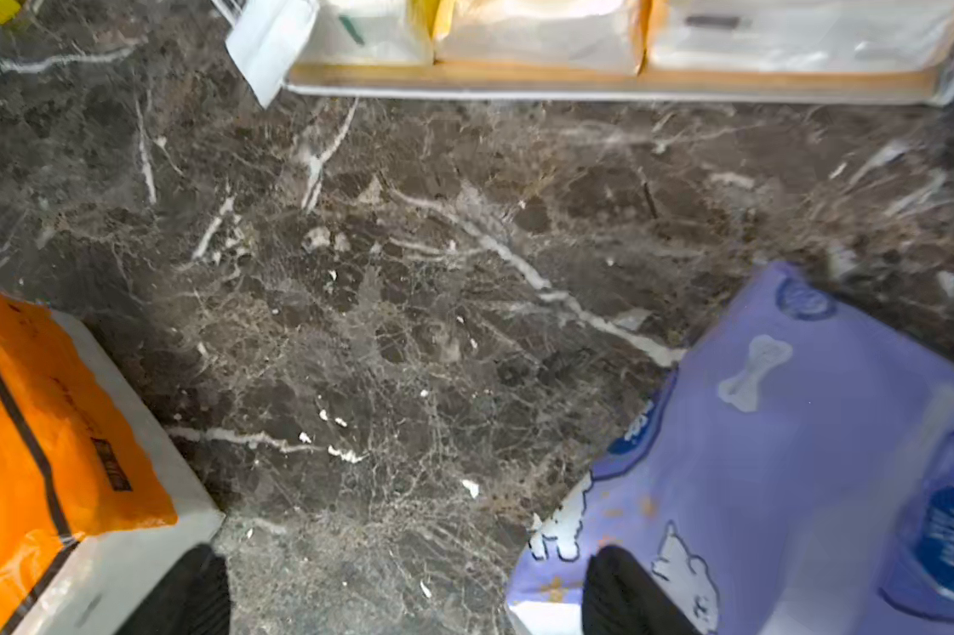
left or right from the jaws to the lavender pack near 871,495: right
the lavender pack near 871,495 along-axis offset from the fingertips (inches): 1.5
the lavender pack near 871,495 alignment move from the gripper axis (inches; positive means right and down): [4.5, 1.0]
